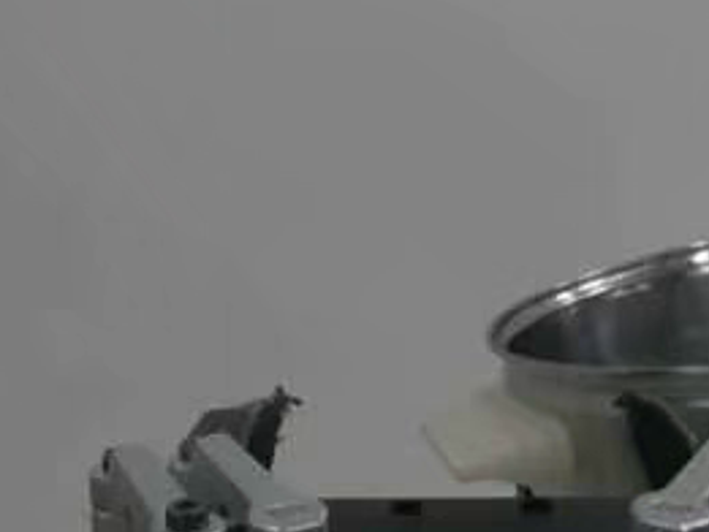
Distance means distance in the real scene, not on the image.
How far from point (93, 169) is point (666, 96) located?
1.422 ft

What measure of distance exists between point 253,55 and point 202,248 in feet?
0.488

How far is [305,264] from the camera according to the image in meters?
0.683

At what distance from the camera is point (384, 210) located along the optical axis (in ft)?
2.216

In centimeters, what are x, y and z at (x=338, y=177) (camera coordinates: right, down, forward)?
(-1.1, -6.7, 67.2)

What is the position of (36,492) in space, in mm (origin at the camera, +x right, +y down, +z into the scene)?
(-244, 173, 716)

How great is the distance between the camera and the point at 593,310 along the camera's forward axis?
1.576ft

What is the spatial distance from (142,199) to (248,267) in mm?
93

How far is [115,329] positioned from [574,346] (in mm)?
372

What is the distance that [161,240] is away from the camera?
2.233 feet

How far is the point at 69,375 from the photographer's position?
69.9cm

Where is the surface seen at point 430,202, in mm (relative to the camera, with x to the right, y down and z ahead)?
(58, -49, 674)

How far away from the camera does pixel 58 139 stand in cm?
66.7

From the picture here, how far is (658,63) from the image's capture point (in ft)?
2.149

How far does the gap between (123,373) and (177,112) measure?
0.203 m

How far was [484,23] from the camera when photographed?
0.652 m

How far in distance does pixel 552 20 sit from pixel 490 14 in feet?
0.155

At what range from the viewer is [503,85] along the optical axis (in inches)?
25.93
